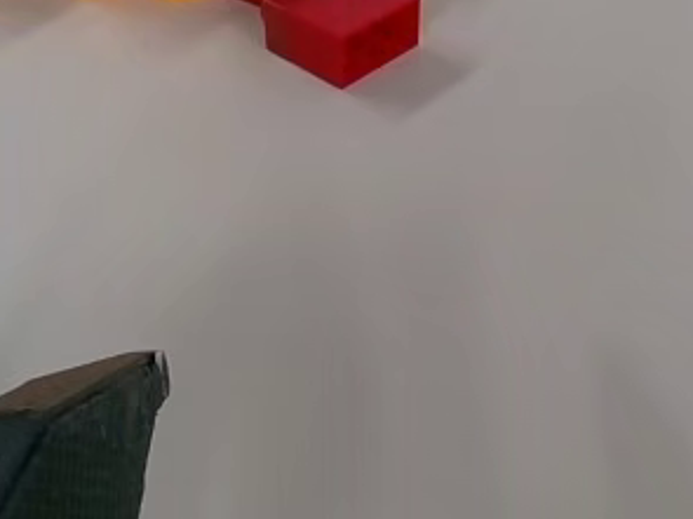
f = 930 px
Input: Tell me how far into the scene pixel [637, 430] sits, measured from the camera.
Output: I'd estimate 6.1 in.
Input: Checking: how far is pixel [611, 280] from my camera right now?
Output: Pixel [611, 280] sits about 7.2 in away.
Input: Estimate the camera's range to pixel [290, 137].
Output: Around 8.7 in.
Input: Work out whether pixel [374, 5] or pixel [318, 374] is the more distant one.
Output: Pixel [374, 5] is the more distant one.
Input: What's the depth of pixel [440, 466] in this frame?
Output: 6.0 in.
Input: Distance of pixel [381, 423] from the lens?
Output: Roughly 6.2 in from the viewpoint.
